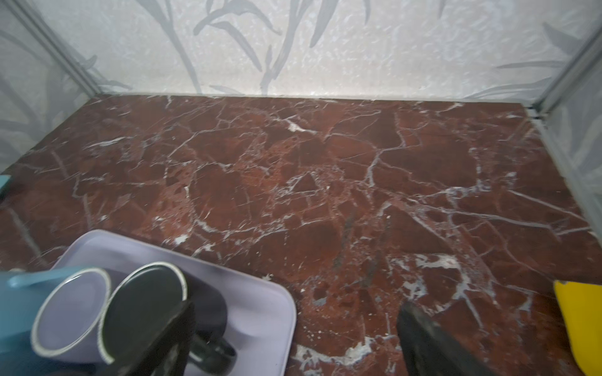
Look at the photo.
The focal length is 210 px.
In camera directions, the handle @ (x=212, y=354) must be moved to the mug @ (x=157, y=286) by 59 mm left, 47 mm up and 20 mm forward.
From the camera's view, the hand is located, with respect to the lilac tray @ (x=262, y=311), on the right.
